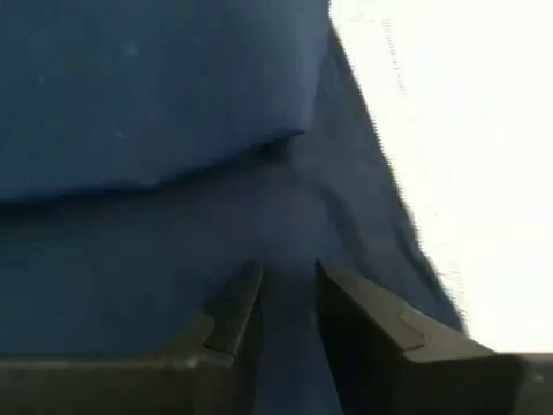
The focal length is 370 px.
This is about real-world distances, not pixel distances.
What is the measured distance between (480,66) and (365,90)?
0.173ft

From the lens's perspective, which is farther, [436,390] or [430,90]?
[430,90]

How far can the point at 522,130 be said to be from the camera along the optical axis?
0.152m

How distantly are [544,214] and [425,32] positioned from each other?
8.3 cm

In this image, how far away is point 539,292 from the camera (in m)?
0.138

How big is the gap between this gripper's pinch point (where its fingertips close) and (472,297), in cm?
7.0

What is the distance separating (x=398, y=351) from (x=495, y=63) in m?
0.143

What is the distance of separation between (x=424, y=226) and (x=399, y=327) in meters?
0.077

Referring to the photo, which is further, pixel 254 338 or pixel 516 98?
pixel 516 98

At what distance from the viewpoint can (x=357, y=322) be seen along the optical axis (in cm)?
7.4

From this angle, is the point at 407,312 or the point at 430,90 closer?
the point at 407,312

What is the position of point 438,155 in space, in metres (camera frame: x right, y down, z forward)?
(0.059, -0.019, 0.141)

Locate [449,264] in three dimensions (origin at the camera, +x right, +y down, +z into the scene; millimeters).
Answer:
(60, 20, 134)

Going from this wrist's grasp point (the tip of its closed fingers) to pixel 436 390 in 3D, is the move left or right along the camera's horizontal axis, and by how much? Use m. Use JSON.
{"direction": "right", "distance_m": 0.018}

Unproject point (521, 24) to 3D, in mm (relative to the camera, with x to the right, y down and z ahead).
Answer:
(102, -77, 163)

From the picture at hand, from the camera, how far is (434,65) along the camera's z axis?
14.9 cm

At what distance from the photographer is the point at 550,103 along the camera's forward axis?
15.8 centimetres

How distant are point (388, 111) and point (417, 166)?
2.3cm

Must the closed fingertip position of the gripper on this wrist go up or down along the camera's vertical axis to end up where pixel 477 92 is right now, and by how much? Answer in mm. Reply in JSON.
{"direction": "up", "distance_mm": 64}

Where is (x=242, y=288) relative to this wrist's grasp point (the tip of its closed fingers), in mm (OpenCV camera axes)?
(-10, -1, -28)

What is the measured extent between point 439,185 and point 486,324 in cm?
5.0

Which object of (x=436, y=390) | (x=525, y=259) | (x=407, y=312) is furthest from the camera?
(x=525, y=259)

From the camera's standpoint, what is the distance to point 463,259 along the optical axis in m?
0.135

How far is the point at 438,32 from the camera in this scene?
15.3cm

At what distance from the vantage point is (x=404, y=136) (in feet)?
0.458

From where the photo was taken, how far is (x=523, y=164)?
0.149 metres

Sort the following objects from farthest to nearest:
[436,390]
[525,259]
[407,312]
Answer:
[525,259], [407,312], [436,390]
